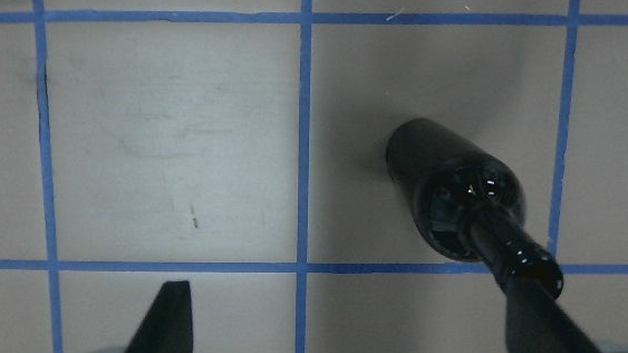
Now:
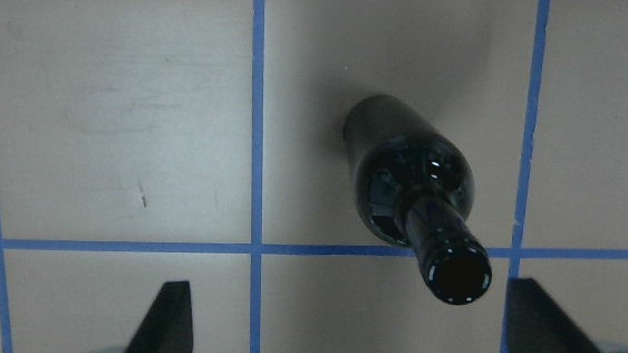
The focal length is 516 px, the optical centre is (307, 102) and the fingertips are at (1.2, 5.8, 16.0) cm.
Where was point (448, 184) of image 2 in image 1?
[506, 201]
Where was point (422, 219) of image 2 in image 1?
[491, 233]
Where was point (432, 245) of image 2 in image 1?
[506, 256]
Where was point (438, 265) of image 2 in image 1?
[513, 273]
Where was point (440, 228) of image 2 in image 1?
[509, 241]
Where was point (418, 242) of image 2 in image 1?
[491, 255]
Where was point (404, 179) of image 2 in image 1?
[464, 197]
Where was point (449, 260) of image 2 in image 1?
[525, 269]
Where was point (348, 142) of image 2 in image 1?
[392, 163]
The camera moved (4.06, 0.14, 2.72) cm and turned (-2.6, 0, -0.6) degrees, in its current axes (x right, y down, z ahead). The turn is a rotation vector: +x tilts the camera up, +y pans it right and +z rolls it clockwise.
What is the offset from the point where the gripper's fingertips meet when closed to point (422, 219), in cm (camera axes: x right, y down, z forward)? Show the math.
Match in image 1: (491, 233)
Lens distortion: small
Corrected for the turn = (491, 233) rotated by (2.6, 0, 0.6) degrees = (488, 210)
Disparity in x = 488 - 422 = 66 px
Pixels from centre = 488 - 307 = 181 px
Depth = (focal length × move right - pixels from centre × move ahead) / disparity = (516 × 4.06 - 181 × 2.72) / 66 = (2094.96 - 492.32) / 66 = 1602.64 / 66 = 24.3 cm
Right of the camera = (x - centre x) × depth / focal length = (422 - 307) × 24.3 / 516 = 5.4 cm
Down from the camera = (y - centre y) × depth / focal length = (219 - 102) × 24.3 / 516 = 5.5 cm
Offset = (right, down, depth) - fingertips = (5.4, 5.5, 24.3) - (1.2, 5.8, 16.0) = (4.2, -0.3, 8.3) cm
If I closed now, would that point be between the fingertips? no
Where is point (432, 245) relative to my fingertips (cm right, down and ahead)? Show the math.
Match in image 1: (506, 256)
Lens distortion: small
Corrected for the turn = (506, 256) rotated by (2.6, 0, 0.6) degrees = (502, 233)
Disparity in x = 502 - 432 = 70 px
Pixels from centre = 502 - 307 = 195 px
Depth = (focal length × move right - pixels from centre × move ahead) / disparity = (516 × 4.06 - 195 × 2.72) / 70 = (2094.96 - 530.4) / 70 = 1564.56 / 70 = 22.4 cm
Right of the camera = (x - centre x) × depth / focal length = (432 - 307) × 22.4 / 516 = 5.4 cm
Down from the camera = (y - centre y) × depth / focal length = (245 - 102) × 22.4 / 516 = 6.2 cm
Offset = (right, down, depth) - fingertips = (5.4, 6.2, 22.4) - (1.2, 5.8, 16.0) = (4.2, 0.4, 6.4) cm
If I closed now, would that point be between the fingertips? no
